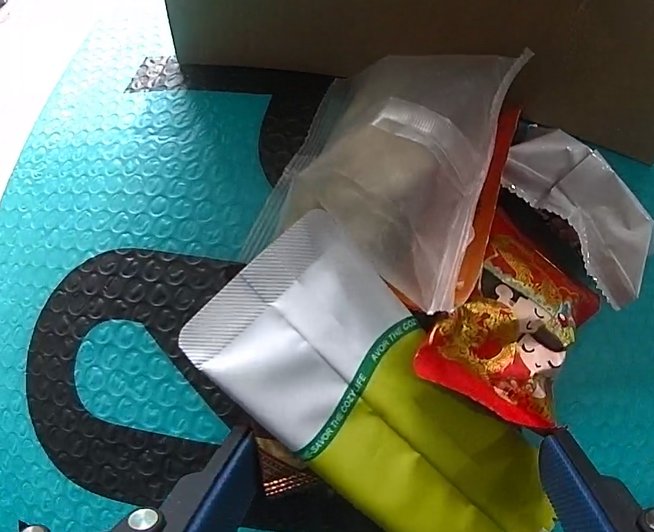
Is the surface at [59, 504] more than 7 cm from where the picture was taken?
yes
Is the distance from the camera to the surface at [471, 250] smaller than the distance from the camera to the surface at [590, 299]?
yes
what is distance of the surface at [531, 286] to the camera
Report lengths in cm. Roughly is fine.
12 cm
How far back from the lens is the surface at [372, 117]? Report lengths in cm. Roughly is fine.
10 cm
